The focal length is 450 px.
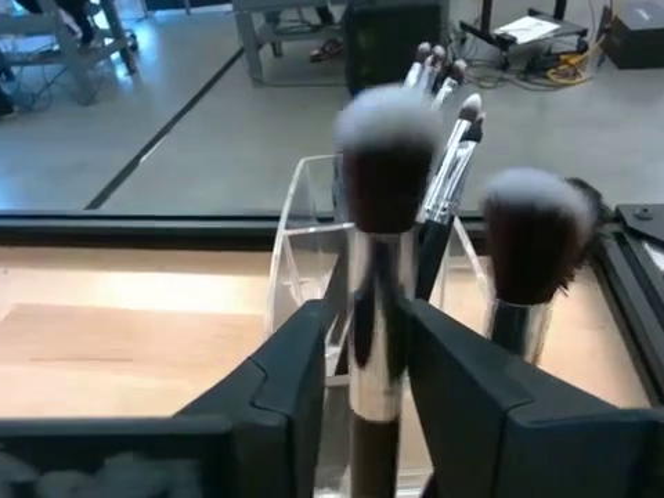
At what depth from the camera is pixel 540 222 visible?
79 millimetres

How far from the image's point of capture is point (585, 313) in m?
0.229

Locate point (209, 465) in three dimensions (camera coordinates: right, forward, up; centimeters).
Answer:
(-0.9, 3.4, -1.6)

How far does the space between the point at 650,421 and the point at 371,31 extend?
2.434 m

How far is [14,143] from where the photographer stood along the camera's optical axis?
8.374 ft

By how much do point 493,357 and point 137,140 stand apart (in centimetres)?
264.5

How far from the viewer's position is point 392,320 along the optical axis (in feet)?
0.295

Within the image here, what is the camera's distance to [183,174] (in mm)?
2076

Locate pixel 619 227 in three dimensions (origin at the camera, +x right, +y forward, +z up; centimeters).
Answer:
(15.9, 24.8, 1.2)

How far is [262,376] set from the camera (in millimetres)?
68

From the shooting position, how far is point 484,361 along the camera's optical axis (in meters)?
0.073

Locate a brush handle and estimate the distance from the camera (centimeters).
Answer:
(374,332), 9.1 centimeters

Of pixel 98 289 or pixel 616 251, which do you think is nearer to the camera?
pixel 616 251

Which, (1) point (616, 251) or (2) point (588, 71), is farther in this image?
(2) point (588, 71)

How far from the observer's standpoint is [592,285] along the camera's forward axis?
242 millimetres

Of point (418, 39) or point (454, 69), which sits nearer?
point (454, 69)

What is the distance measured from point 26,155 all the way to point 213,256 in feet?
8.820

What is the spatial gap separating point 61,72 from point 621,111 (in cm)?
355.8
